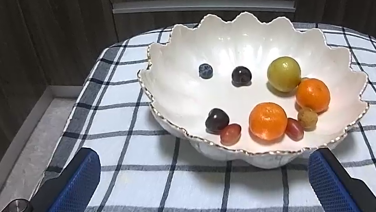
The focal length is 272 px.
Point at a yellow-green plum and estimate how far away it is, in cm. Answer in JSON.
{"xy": [284, 74], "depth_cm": 35.4}
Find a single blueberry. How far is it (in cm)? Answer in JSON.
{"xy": [205, 70], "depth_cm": 40.2}
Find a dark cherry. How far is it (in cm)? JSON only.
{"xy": [216, 119], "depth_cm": 31.1}
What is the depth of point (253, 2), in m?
0.82
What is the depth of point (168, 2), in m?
0.83
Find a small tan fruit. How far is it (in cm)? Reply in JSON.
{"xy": [307, 118], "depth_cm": 30.6}
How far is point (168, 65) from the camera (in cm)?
37.7
